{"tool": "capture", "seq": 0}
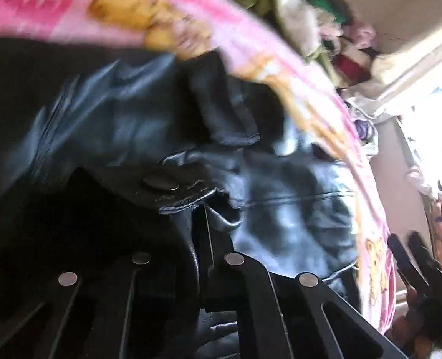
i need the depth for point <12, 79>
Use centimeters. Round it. ~9 centimeters.
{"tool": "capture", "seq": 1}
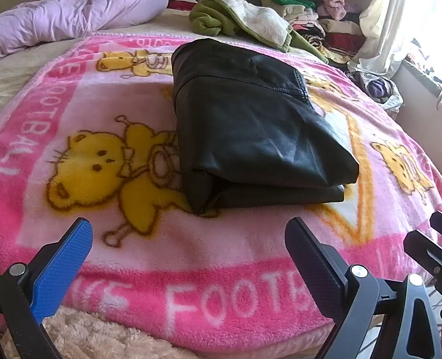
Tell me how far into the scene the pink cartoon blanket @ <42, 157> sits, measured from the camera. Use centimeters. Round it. ~23 centimeters.
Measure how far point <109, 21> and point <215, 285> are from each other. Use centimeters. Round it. ~101 centimeters.
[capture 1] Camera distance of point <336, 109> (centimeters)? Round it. ~55 centimeters.
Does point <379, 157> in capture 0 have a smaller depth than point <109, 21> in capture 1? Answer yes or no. No.
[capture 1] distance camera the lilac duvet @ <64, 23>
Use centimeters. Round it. ~56 centimeters.
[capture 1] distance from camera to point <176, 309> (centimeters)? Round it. ~18 centimeters.
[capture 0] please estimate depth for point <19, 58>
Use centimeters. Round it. ~10 centimeters.
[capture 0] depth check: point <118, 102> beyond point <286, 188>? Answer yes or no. No.
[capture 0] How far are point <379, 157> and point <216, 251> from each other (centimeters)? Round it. ~205 centimeters.
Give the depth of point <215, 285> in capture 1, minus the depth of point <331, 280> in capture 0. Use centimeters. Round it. -6 centimeters.
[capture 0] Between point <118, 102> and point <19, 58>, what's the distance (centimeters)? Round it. ~8 centimeters.
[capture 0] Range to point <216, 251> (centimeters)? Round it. ~9 centimeters.
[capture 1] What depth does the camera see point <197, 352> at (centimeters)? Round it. ~17 centimeters.
